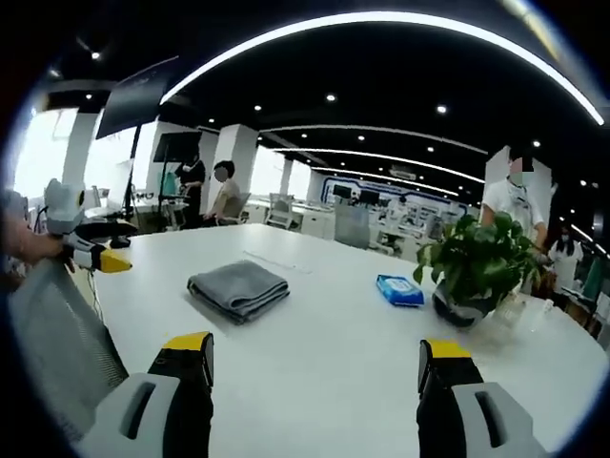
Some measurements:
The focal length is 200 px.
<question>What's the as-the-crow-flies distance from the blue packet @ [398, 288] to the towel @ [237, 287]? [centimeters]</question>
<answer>44.1 cm</answer>
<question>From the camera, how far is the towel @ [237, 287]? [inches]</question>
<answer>15.3 in</answer>
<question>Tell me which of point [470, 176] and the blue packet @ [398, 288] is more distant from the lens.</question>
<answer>Point [470, 176]</answer>
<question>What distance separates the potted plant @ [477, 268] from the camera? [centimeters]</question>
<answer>33.8 cm</answer>
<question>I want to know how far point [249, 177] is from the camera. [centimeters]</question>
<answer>484.4 cm</answer>
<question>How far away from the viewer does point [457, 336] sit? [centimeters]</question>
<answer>34.9 cm</answer>
